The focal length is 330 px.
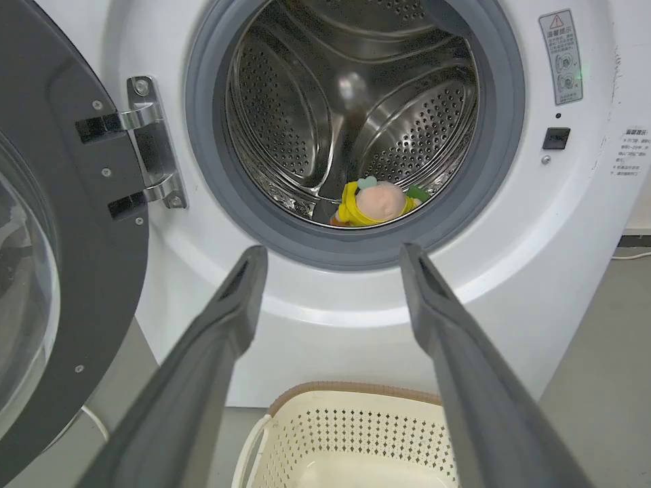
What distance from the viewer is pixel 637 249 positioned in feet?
3.001

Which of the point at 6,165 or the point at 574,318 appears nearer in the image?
the point at 6,165

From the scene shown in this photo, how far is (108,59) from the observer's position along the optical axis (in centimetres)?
30.9

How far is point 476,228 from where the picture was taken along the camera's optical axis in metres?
0.382

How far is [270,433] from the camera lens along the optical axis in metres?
0.442

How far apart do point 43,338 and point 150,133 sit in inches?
8.35

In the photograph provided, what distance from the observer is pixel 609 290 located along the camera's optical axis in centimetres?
79.6

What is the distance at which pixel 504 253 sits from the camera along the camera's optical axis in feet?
1.284

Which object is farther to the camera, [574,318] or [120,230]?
[574,318]

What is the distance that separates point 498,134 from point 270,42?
1.619 ft

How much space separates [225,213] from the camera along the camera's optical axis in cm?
40.3

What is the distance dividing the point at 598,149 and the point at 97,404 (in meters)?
0.874

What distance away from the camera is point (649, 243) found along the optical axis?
0.912 metres

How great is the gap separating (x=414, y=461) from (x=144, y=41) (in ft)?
2.086

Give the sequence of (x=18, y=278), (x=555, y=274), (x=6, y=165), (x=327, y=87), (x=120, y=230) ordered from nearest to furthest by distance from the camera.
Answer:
(x=6, y=165) < (x=18, y=278) < (x=120, y=230) < (x=555, y=274) < (x=327, y=87)

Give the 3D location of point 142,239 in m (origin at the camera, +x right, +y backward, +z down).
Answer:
(-0.192, -0.354, -0.005)

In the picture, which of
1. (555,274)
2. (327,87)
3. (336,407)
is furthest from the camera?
(327,87)

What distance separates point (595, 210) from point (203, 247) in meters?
0.455

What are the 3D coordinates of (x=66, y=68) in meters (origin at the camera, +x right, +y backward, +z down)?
(-0.205, -0.259, -0.138)

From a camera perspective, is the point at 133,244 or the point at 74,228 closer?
the point at 74,228

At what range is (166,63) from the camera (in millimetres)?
320

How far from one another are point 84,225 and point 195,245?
0.138 m

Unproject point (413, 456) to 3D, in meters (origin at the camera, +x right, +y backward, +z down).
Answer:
(0.132, -0.500, 0.323)
